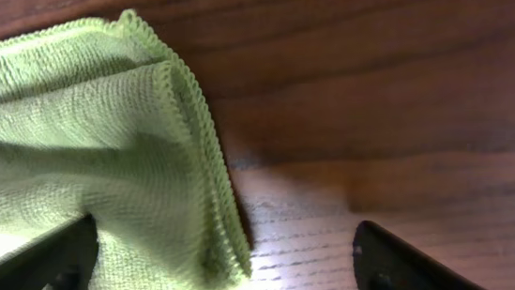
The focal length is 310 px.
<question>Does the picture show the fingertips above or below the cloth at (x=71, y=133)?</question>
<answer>below</answer>
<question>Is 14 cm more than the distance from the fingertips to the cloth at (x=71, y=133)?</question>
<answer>yes</answer>
